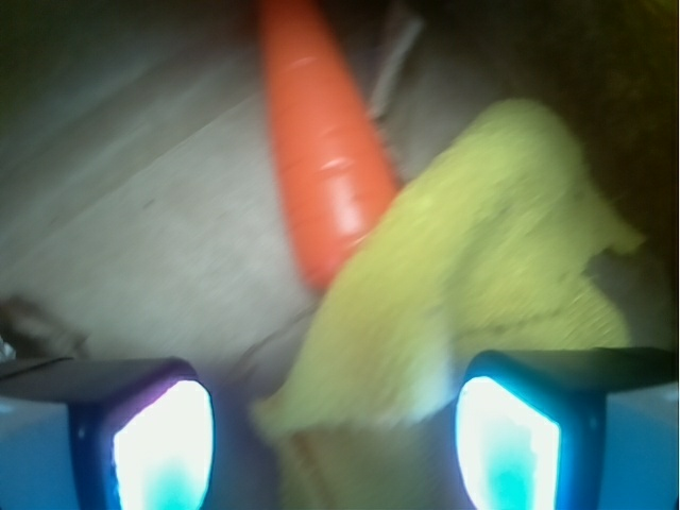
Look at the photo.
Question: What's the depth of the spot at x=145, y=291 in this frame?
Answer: Maybe 9.5 cm.

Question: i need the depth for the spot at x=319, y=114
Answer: Depth: 8.9 cm.

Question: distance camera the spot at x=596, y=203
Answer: Depth: 10.1 cm.

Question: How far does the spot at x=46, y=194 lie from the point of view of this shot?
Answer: Approximately 9.4 cm.

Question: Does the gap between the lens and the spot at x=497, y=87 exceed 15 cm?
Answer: no

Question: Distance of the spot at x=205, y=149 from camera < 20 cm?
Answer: yes

